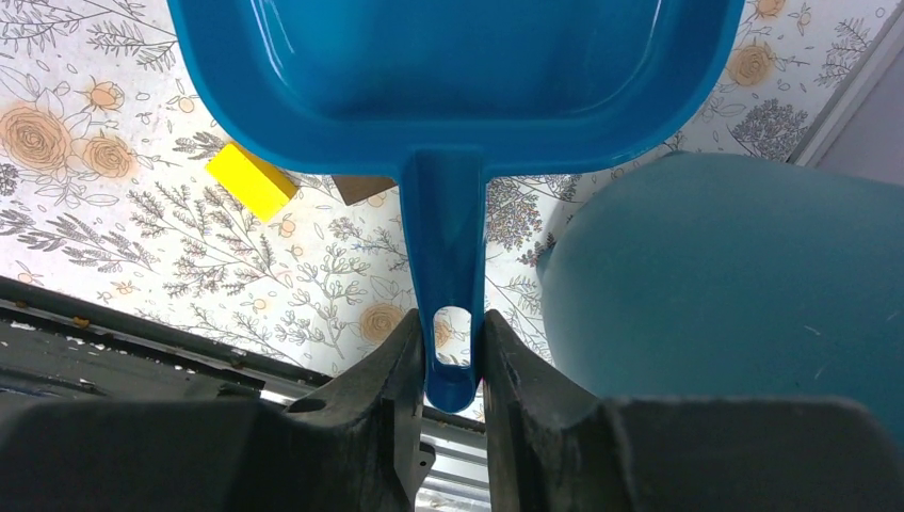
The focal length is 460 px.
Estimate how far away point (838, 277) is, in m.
0.15
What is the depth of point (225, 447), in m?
0.04
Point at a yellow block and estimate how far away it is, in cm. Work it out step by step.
Location: (253, 180)
Opposite edges: (221, 151), (281, 206)
Size in pixels = sqrt((281 - 221)^2 + (206 - 151)^2) = 81 px
Real size: about 4.9 cm
Depth = focal length * real size / size in pixels = 460 * 4.9 / 81 = 27.8 cm
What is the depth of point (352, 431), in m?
0.06
